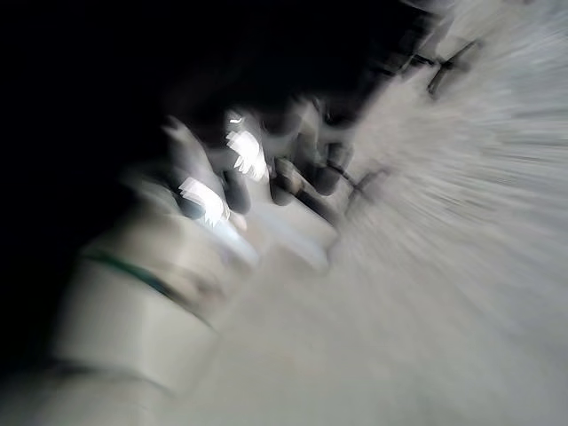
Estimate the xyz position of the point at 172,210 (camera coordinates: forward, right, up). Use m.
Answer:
(0.284, -0.099, 0.016)

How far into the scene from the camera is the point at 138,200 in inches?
14.81

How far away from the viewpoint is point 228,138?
0.864ft

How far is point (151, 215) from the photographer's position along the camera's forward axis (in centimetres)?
34.0

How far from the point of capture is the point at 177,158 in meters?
0.263

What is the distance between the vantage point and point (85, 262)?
0.745 feet

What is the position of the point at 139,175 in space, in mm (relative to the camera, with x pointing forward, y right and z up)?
(264, -123, 48)

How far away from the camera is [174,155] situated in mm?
262

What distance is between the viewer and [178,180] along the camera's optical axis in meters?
0.272

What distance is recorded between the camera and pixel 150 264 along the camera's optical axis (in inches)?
11.52

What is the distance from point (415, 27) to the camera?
211 millimetres

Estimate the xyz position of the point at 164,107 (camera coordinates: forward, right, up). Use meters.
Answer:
(0.236, -0.089, 0.099)
